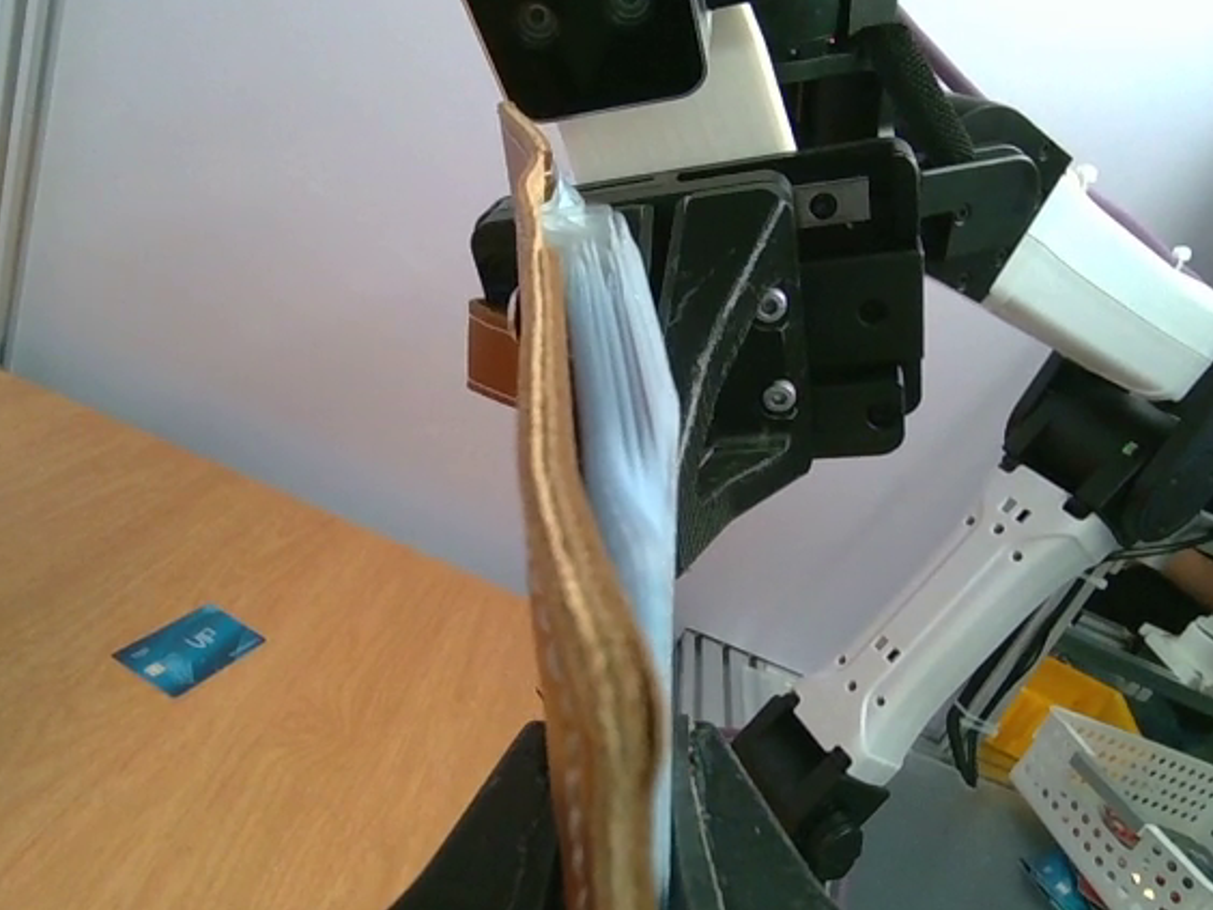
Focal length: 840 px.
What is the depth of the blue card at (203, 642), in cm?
58.0
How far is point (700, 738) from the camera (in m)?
0.086
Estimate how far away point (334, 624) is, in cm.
64.2
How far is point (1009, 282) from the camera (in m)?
0.324
